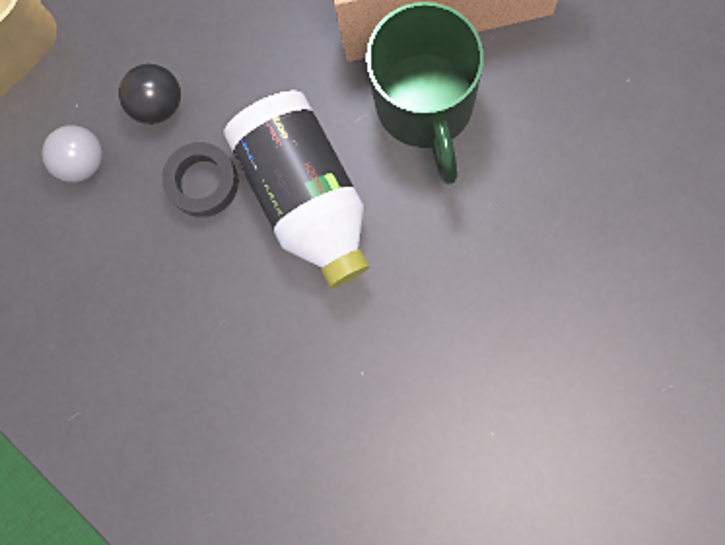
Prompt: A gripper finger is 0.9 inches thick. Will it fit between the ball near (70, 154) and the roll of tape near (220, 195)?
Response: Yep.

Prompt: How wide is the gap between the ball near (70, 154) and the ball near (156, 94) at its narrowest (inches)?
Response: 1.1

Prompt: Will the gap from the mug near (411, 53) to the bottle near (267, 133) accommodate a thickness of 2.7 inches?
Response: Nope.

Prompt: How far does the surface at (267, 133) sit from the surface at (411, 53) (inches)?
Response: 5.2

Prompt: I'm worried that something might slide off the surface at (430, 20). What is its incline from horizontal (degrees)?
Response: 90

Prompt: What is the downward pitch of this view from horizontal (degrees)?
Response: 81

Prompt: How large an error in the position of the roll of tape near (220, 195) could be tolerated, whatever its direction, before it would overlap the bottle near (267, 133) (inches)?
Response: 0.3

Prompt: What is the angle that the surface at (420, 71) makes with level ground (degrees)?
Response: 0

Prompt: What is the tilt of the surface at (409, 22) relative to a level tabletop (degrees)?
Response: 89

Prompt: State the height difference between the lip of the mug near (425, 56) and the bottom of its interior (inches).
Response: 3.4

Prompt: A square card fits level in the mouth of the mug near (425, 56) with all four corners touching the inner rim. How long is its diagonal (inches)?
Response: 2.8

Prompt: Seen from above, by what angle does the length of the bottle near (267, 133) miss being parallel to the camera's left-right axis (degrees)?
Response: 62

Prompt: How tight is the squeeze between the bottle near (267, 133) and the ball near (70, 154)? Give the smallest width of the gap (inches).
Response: 3.5

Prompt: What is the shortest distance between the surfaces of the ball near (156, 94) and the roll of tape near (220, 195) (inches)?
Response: 0.9

